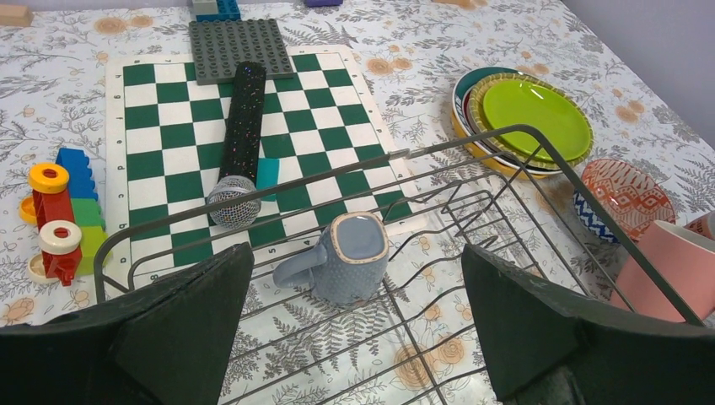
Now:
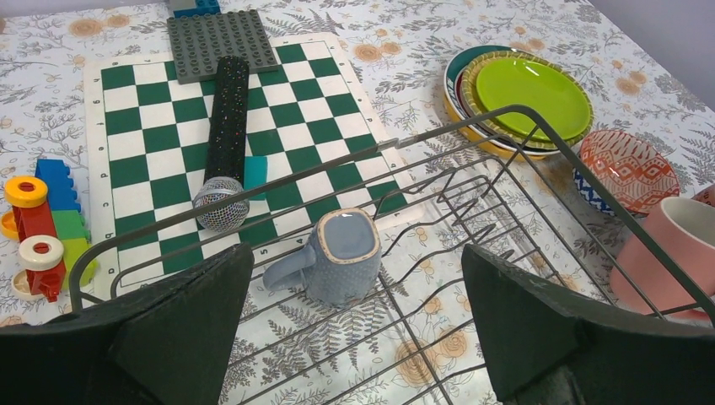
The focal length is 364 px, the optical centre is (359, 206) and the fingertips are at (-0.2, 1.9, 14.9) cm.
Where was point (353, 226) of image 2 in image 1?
[365, 228]
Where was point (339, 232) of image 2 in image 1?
[352, 233]
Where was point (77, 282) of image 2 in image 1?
[100, 265]
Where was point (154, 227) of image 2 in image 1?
[167, 220]
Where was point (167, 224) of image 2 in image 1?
[180, 218]
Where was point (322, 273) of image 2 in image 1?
[332, 272]
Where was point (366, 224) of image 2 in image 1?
[377, 227]
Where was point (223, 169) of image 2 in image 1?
[237, 168]
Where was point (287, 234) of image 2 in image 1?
[295, 235]
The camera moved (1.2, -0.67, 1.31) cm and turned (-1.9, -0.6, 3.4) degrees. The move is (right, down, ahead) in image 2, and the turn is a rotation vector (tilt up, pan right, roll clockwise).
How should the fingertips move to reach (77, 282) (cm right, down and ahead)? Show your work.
Same point in image 1: (100, 265)
Lens distortion: small
Without the rotation = (100, 265) rotated by (1.9, 0.6, -3.4) degrees = (111, 267)
Shift in x = 111 − 77 = 34 px
Pixels from centre = 111 − 359 = -248 px
Depth = (focal length × move right − pixels from centre × move ahead) / shift = (364 × 1.2 − (-248) × 1.31) / 34 = (436.8 − (-324.88)) / 34 = 761.68 / 34 = 22.4 cm
Right of the camera ≈ -17.6 cm
Down from the camera ≈ 4.7 cm
From the fingertips = (right, down, depth) − fingertips = (-17.6, 4.7, 22.4) − (-0.2, 1.9, 14.9) = (-17.4, 2.8, 7.5) cm
Between the fingers? no
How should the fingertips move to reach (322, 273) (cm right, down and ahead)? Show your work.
Same point in image 1: (332, 272)
Lens distortion: small
Without the rotation = (332, 272) rotated by (1.9, 0.6, -3.4) degrees = (340, 261)
Shift in x = 340 − 322 = 18 px
Pixels from centre = 340 − 359 = -19 px
Depth = (focal length × move right − pixels from centre × move ahead) / shift = (364 × 1.2 − (-19) × 1.31) / 18 = (436.8 − (-24.89)) / 18 = 461.69 / 18 = 25.6 cm
Right of the camera = (x − centre x) × depth / focal length = (322 − 359) × 25.6 / 364 = -2.6 cm
Down from the camera = (y − centre y) × depth / focal length = (273 − 206) × 25.6 / 364 = 4.7 cm
From the fingertips = (right, down, depth) − fingertips = (-2.6, 4.7, 25.6) − (-0.2, 1.9, 14.9) = (-2.4, 2.8, 10.7) cm
Between the fingers? no
